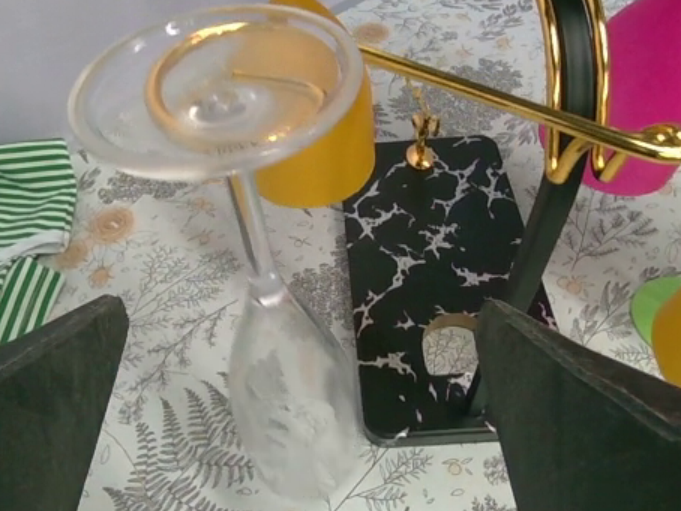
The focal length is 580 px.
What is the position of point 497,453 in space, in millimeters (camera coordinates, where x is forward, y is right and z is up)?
(380, 100, -126)

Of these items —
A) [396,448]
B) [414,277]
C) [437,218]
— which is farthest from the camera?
[437,218]

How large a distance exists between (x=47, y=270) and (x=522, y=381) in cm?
42.4

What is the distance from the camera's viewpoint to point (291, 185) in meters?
0.30

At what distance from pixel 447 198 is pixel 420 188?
0.079ft

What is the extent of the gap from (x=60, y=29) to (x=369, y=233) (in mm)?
332

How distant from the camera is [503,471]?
37.3 cm

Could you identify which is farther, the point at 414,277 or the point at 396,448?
the point at 414,277

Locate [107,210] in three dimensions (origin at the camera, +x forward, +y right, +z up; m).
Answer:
(0.509, -0.208, 0.040)

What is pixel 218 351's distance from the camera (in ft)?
1.40

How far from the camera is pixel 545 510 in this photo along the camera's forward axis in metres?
0.11

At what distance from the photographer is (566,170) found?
205mm

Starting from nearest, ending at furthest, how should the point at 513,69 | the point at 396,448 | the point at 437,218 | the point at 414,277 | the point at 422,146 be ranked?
the point at 396,448 < the point at 414,277 < the point at 437,218 < the point at 422,146 < the point at 513,69

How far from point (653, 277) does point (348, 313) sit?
23.3 centimetres

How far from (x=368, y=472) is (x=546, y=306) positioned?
0.570ft

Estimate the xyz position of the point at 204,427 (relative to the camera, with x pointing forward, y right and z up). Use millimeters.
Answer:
(394, -92, -117)

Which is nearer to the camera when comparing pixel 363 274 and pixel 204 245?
pixel 363 274

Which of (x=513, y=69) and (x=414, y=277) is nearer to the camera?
(x=414, y=277)

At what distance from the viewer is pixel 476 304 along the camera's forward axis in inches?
16.63

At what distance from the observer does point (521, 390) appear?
124mm

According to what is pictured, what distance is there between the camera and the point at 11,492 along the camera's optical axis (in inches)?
3.69

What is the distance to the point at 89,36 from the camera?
525mm

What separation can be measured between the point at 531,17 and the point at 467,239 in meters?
0.35
